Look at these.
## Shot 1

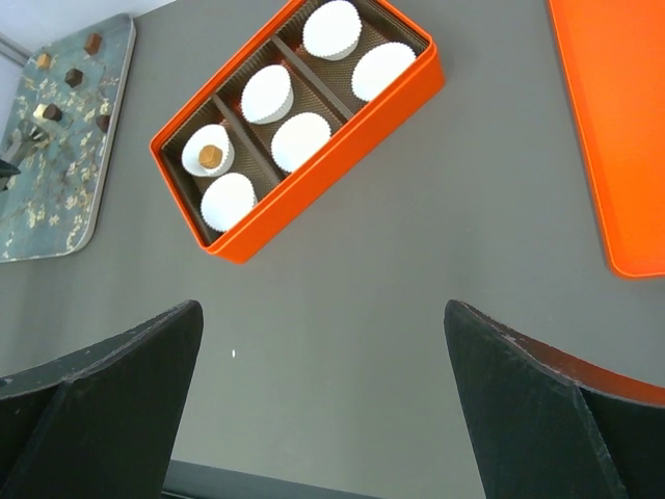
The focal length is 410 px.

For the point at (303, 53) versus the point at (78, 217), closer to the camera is the point at (303, 53).
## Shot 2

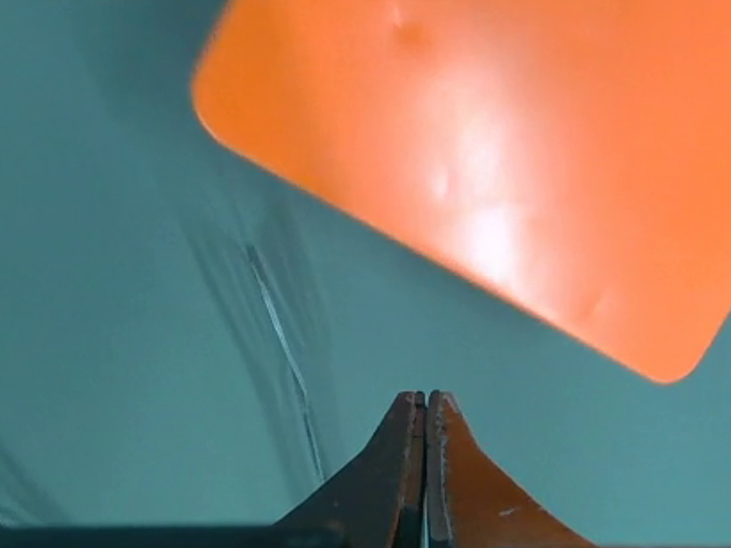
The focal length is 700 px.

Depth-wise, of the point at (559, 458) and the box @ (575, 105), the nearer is the box @ (575, 105).
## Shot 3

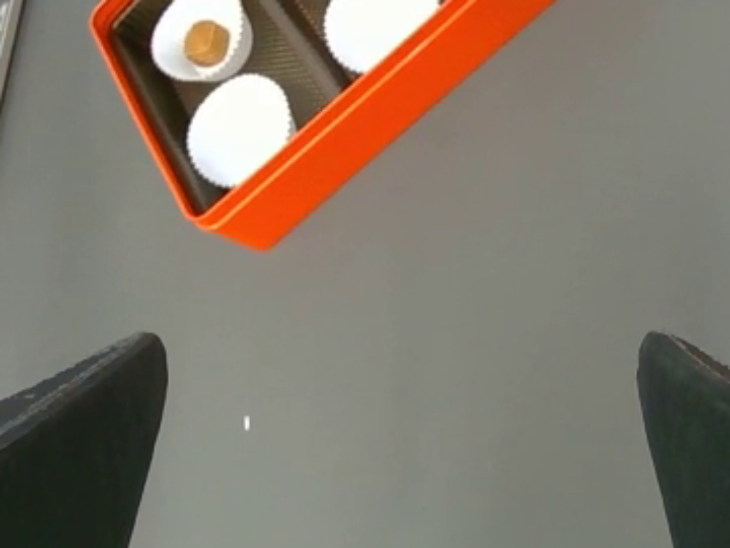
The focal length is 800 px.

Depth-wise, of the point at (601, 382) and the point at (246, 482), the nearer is the point at (601, 382).
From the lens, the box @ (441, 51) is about 17 in away.
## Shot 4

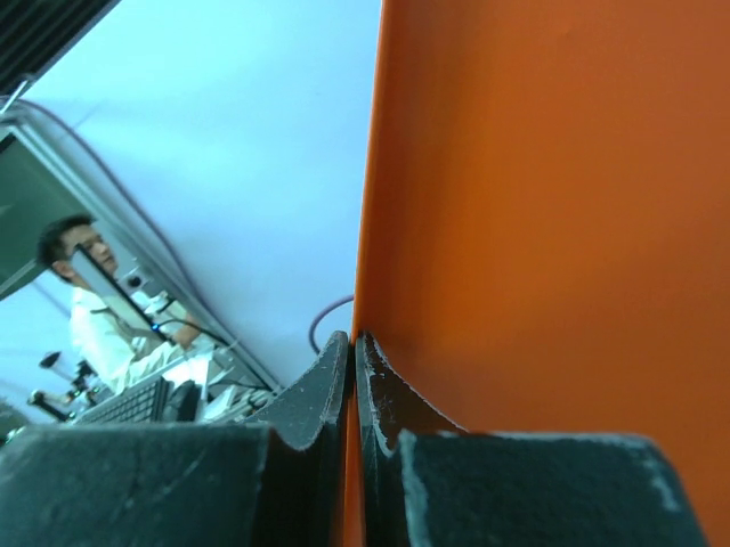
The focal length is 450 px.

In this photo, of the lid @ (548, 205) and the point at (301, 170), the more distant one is the point at (301, 170).
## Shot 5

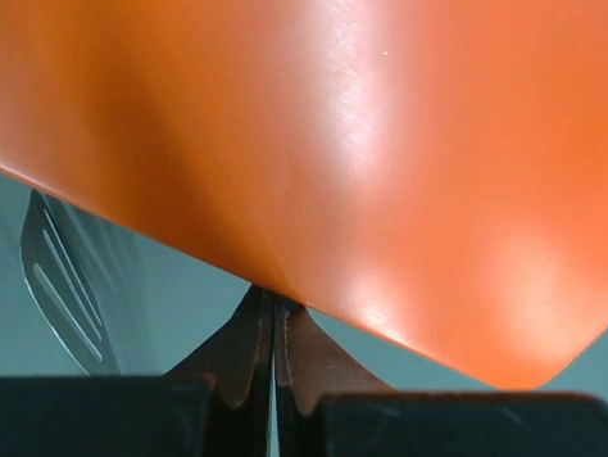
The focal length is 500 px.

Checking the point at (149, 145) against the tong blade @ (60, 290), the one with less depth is the point at (149, 145).
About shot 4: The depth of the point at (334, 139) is 30 in.
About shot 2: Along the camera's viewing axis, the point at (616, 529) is 13 in out.
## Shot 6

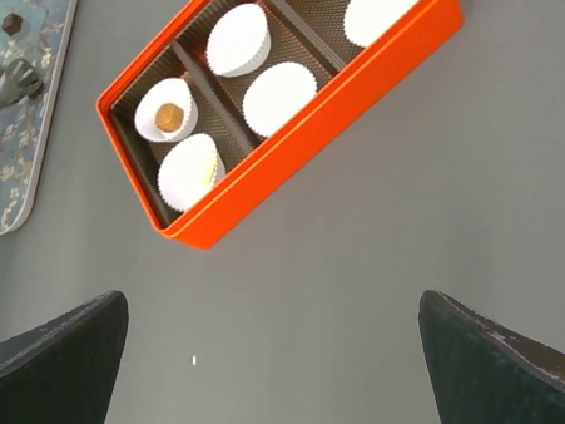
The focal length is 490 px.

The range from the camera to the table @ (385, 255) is 15 in.
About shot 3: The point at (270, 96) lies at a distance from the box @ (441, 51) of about 4 in.
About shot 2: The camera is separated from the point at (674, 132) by 9 in.
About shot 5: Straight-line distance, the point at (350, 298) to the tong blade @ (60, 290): 4 in.
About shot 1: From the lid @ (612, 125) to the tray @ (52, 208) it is 31 in.
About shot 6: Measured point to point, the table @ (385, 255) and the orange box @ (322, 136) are 5 in apart.
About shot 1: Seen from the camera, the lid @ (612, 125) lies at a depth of 14 in.
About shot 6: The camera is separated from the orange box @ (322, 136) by 17 in.
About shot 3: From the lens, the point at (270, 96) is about 19 in away.
